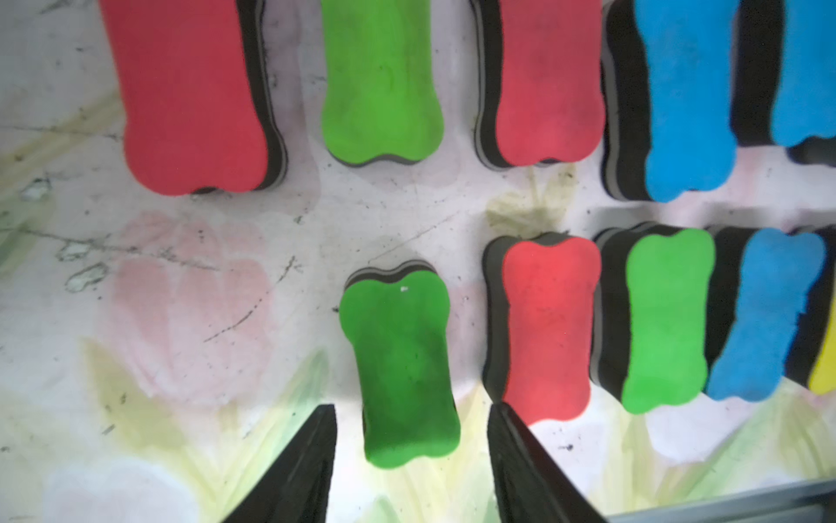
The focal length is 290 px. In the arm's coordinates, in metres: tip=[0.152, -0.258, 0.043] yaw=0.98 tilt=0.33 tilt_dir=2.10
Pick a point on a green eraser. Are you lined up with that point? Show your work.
Green eraser: pixel (403, 362)
Spot straight below the gripper: (406, 391)
Gap right in the image ≈ -0.001 m
Gap up in the image ≈ 0.012 m
Image right, in the arm's axes = (cos(yaw), sin(yaw)) = (cos(0.98), sin(0.98)) = (0.557, 0.830)
Image up, in the arm's axes = (-sin(yaw), cos(yaw)) = (-0.830, 0.557)
Move = gap right × image right + gap up × image up = -0.001 × (0.557, 0.830) + 0.012 × (-0.830, 0.557) = (-0.011, 0.006) m
Goal = tip + move = (0.152, -0.258) + (-0.011, 0.006) = (0.141, -0.252) m
Length of the move = √((-0.011)² + 0.006²) = 0.013 m
Lined up (within 0.02 m)? 0.013 < 0.02, so yes
